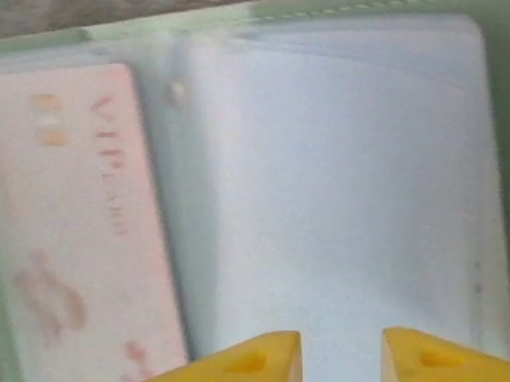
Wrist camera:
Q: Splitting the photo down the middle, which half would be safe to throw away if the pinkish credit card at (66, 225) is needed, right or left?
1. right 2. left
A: 1
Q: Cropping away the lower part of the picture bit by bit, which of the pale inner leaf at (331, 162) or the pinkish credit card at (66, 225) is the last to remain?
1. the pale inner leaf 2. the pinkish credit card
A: 1
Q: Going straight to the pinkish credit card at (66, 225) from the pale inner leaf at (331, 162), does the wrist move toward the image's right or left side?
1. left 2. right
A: 1
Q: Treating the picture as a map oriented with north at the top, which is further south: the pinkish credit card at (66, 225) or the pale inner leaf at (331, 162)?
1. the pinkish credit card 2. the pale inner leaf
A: 1
